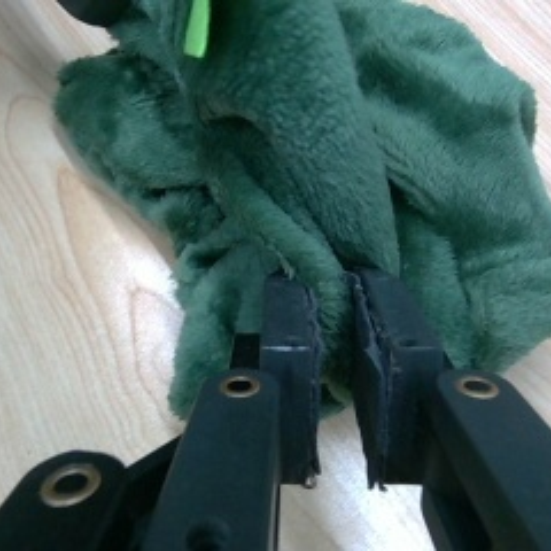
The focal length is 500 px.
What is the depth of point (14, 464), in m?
0.131
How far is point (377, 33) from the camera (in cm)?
13.3
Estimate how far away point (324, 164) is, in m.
0.090
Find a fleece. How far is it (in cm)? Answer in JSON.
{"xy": [315, 148], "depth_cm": 9.0}
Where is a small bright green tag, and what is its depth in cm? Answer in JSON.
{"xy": [196, 28], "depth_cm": 8.4}
